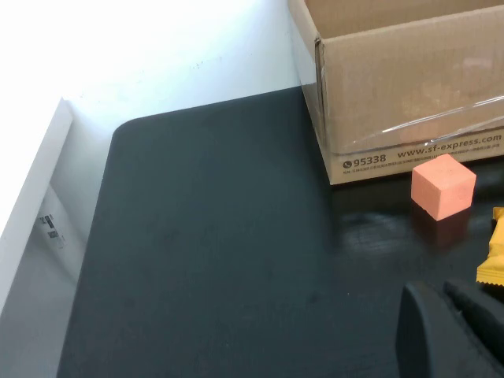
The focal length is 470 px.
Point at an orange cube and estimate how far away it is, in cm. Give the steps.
Location: (442, 185)
Edges: (414, 200), (472, 173)
Span in the image = √((472 − 414)² + (200 − 173)²) = 64 px
True span ≈ 5.4 cm
Distance = focal length × true span ÷ span in the image = 470 × 5.4 ÷ 64 = 39.7 cm
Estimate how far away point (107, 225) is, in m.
0.490
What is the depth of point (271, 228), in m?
0.444
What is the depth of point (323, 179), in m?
0.483
